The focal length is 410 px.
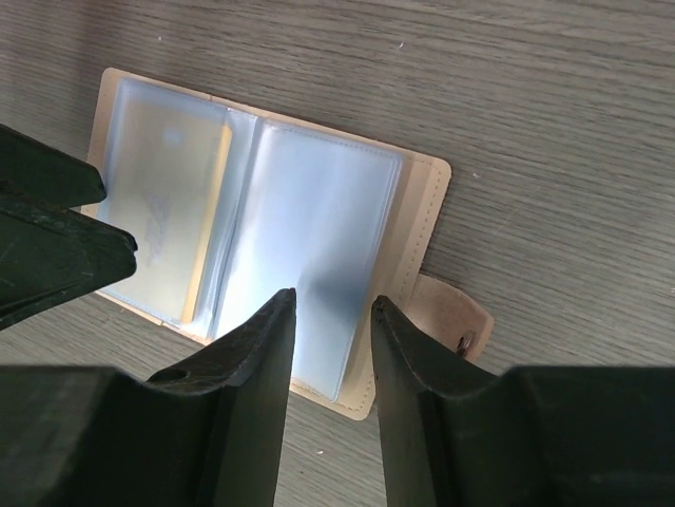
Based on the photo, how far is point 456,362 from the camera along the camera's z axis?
3.37 inches

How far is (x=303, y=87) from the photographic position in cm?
15.8

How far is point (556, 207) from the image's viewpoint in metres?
0.134

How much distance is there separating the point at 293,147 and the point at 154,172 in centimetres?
6.7

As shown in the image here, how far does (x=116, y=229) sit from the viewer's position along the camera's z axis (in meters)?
0.117

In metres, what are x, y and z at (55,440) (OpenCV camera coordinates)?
(-0.022, 0.014, 0.031)

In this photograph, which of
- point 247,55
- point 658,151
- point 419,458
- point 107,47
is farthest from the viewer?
point 107,47

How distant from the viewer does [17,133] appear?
15.7cm

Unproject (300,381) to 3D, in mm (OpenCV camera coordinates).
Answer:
(-16, 52, 166)

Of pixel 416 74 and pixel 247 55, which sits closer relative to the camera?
pixel 416 74

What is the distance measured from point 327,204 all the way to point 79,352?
158 mm

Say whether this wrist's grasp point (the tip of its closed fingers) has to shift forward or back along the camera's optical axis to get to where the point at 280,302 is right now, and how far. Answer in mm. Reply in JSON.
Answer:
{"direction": "back", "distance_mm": 18}

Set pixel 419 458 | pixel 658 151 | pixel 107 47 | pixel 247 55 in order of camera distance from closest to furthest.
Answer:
pixel 419 458 → pixel 658 151 → pixel 247 55 → pixel 107 47

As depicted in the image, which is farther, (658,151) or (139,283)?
(139,283)

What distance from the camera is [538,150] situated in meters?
0.134

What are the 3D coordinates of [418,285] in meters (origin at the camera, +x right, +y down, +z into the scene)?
(0.029, 0.012, 0.151)

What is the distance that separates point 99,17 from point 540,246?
21.0 cm

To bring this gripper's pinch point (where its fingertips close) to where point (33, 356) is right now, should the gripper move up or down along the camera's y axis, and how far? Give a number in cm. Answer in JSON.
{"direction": "down", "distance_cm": 3.8}

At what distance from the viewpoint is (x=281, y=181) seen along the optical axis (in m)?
0.158

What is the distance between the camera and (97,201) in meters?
0.180

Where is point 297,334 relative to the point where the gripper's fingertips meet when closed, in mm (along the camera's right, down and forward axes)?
(-13, 14, 14)

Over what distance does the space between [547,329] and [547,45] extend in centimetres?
9.2

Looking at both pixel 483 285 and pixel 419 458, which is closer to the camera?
pixel 419 458

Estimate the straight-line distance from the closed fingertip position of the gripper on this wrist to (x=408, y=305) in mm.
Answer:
29

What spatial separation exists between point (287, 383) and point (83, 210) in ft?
0.462

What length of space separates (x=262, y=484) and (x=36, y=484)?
0.066 meters

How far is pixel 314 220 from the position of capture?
15.4 cm
